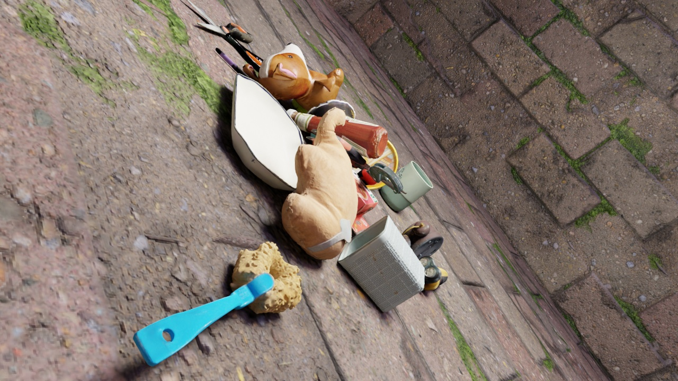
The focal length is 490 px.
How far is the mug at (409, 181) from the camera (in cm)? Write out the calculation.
Edge pixels: (385, 202), (425, 172)
Physical size across the line of sight ≈ 12.2 cm
Size in pixels = √((425 - 385)² + (202 - 172)²) = 50 px
Depth = focal length · physical size / size in pixels = 490 · 12.2 / 50 = 119.6 cm
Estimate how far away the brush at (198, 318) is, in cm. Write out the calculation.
Edge pixels: (133, 336), (298, 267)
Physical size across the line of sight ≈ 16.1 cm
Size in pixels = √((298 - 133)² + (336 - 267)²) = 179 px
Depth = focal length · physical size / size in pixels = 490 · 16.1 / 179 = 44.1 cm
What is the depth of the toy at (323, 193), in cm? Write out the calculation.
Edge pixels: (340, 110), (310, 255)
Physical size across the line of sight ≈ 21.4 cm
Size in pixels = √((340 - 310)² + (255 - 110)²) = 148 px
Depth = focal length · physical size / size in pixels = 490 · 21.4 / 148 = 70.9 cm
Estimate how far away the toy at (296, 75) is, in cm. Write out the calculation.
Edge pixels: (242, 67), (344, 79)
Physical size across the line of sight ≈ 20.4 cm
Size in pixels = √((344 - 242)² + (79 - 67)²) = 103 px
Depth = focal length · physical size / size in pixels = 490 · 20.4 / 103 = 97.0 cm
